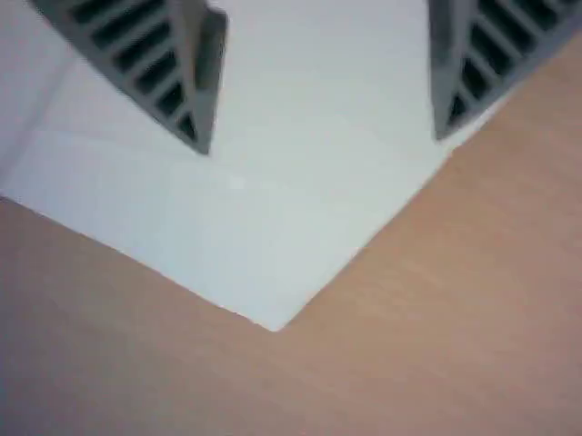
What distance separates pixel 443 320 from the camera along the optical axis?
241mm

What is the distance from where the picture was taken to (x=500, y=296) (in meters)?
0.24

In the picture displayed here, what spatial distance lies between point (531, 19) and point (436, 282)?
0.20 m

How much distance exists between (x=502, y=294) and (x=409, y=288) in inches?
2.03

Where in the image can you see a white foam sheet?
(274, 227)

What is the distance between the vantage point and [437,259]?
23.3 centimetres

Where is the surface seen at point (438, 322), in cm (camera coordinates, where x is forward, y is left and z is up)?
(24.2, -9.2, -6.4)

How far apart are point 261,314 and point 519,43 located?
192 mm

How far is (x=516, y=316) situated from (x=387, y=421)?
0.10 m

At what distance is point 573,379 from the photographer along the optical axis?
237 mm

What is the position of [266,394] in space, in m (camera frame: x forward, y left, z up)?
(0.221, 0.008, -0.097)

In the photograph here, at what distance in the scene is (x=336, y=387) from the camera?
226 mm

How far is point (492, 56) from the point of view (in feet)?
0.23

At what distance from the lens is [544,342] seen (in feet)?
0.78

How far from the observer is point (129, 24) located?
0.07 meters
